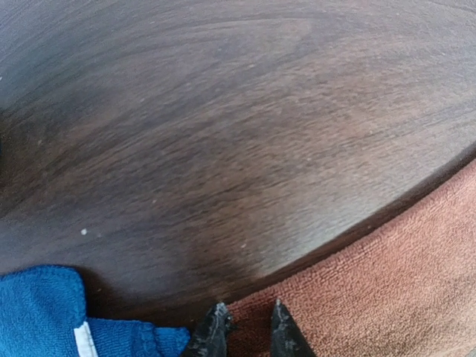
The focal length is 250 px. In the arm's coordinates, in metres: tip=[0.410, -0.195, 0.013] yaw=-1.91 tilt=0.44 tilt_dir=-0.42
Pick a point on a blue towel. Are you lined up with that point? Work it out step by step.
Blue towel: pixel (43, 320)
Where the gripper would land: (246, 315)
Gap right in the picture ~ -0.091 m
Gap up in the picture ~ -0.007 m
Picture right, in the arm's axes = (cos(yaw), sin(yaw)) = (cos(-1.91), sin(-1.91)) = (-0.333, -0.943)
Picture up, in the arm's axes = (-sin(yaw), cos(yaw)) = (0.943, -0.333)
Move = gap right * picture right + gap up * picture up = -0.091 * (-0.333, -0.943) + (-0.007) * (0.943, -0.333) = (0.024, 0.088) m
New position = tip + move = (0.410, -0.195) + (0.024, 0.088) = (0.434, -0.107) m
Length of the move = sqrt(0.024**2 + 0.088**2) = 0.091 m
Lined up (within 0.02 m)? 0.091 >= 0.02, so no
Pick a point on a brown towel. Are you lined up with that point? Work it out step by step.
Brown towel: pixel (394, 295)
Where the gripper would land: (246, 315)
Gap right in the picture ~ 0.067 m
Gap up in the picture ~ 0.003 m
Picture right, in the arm's axes = (cos(yaw), sin(yaw)) = (cos(-1.91), sin(-1.91)) = (-0.333, -0.943)
Picture up, in the arm's axes = (-sin(yaw), cos(yaw)) = (0.943, -0.333)
Move = gap right * picture right + gap up * picture up = 0.067 * (-0.333, -0.943) + 0.003 * (0.943, -0.333) = (-0.019, -0.064) m
New position = tip + move = (0.410, -0.195) + (-0.019, -0.064) = (0.391, -0.259) m
Length of the move = sqrt((-0.019)**2 + (-0.064)**2) = 0.067 m
Lined up (within 0.02 m)? 0.067 >= 0.02, so no
